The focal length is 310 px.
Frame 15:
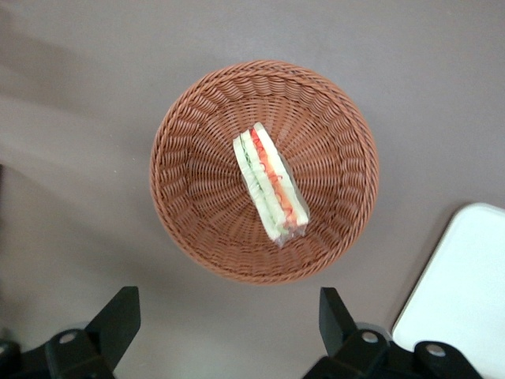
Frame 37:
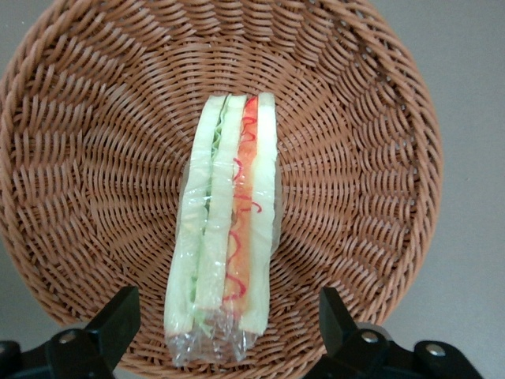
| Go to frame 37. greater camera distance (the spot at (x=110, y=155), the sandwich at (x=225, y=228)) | the spot at (x=110, y=155) |
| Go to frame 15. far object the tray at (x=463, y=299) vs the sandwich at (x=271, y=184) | the tray |
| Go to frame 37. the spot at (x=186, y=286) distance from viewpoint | 14cm |
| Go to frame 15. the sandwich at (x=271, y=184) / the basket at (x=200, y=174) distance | 13cm |
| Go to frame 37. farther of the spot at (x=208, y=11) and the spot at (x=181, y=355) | the spot at (x=208, y=11) |
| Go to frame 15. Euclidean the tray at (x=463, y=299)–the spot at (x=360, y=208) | 25cm |
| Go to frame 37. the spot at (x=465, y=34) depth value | 23cm |
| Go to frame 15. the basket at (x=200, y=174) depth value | 44cm |
